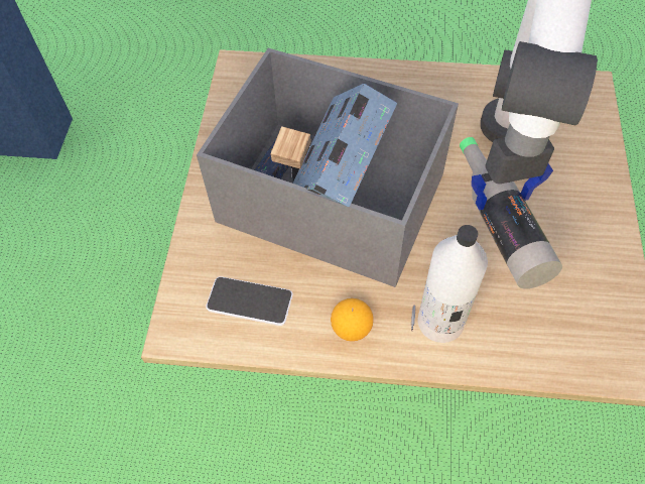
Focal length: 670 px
the surface at x=282, y=168 or the bottle at pixel x=452, y=285 in front:
The bottle at pixel x=452, y=285
line length the phone at pixel x=250, y=300 to the surface at x=295, y=147:
1.0 ft
the phone at pixel x=250, y=300 depth value:
4.3 ft
farther of the surface at x=257, y=143 and the box at pixel x=346, y=143:
The surface at x=257, y=143
camera-to-block at pixel x=290, y=147 distance:
4.1 ft
the block at pixel x=290, y=147 to the surface at x=335, y=253 straight line:
0.7 ft
the bottle at pixel x=452, y=285 → the box at pixel x=346, y=143 length:
1.0 ft
